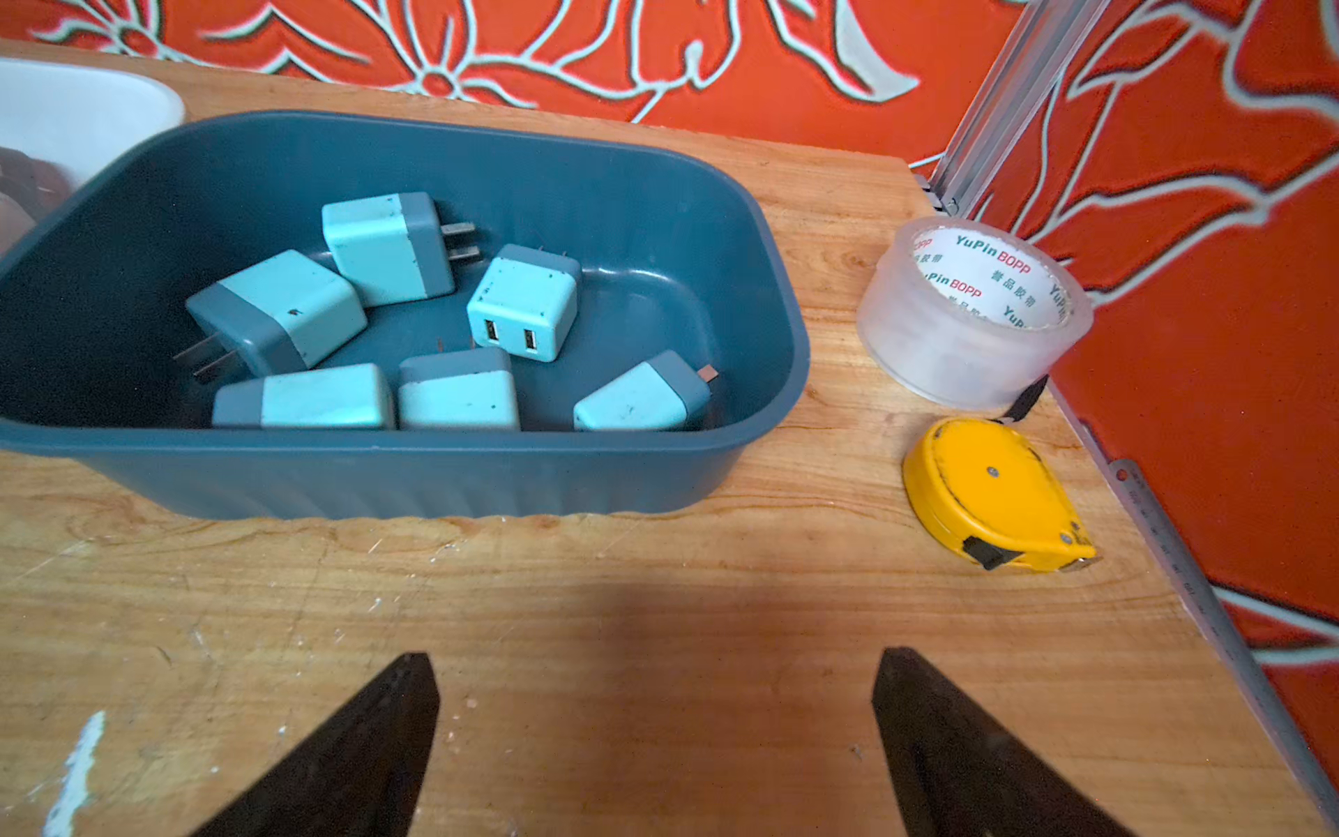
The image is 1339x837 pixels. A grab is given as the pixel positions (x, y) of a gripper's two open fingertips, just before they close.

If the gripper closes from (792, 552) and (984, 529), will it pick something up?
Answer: No

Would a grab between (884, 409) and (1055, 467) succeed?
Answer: No

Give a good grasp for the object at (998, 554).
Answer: [[947, 414], [975, 600]]

